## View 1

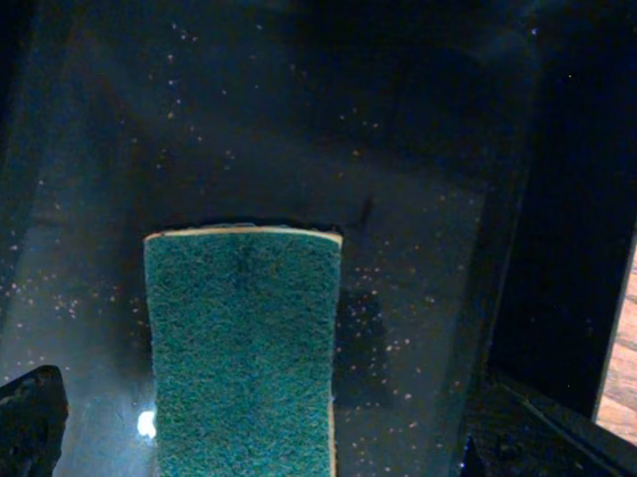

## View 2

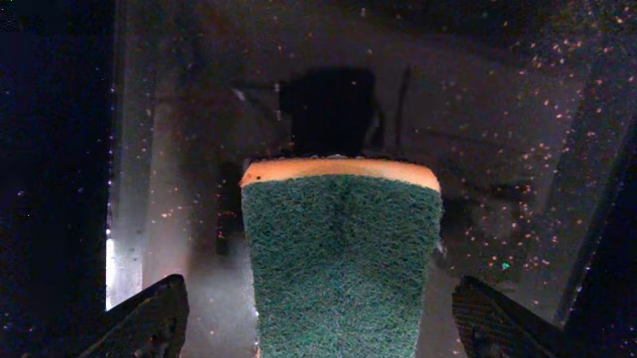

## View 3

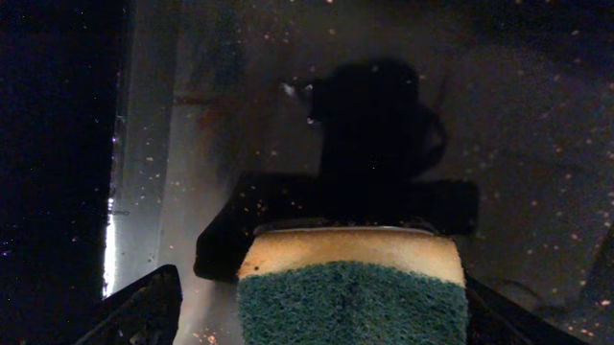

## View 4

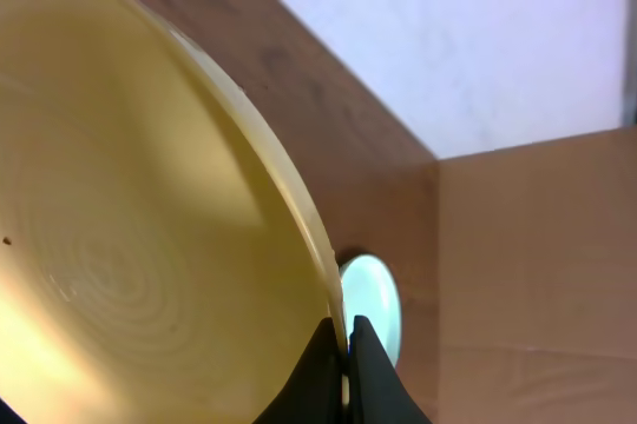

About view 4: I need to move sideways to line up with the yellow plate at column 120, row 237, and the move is 6.2 centimetres to the left.
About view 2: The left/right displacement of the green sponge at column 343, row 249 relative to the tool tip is 0.7 centimetres to the right.
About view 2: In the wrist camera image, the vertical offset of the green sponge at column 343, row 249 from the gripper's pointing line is 1.6 centimetres up.
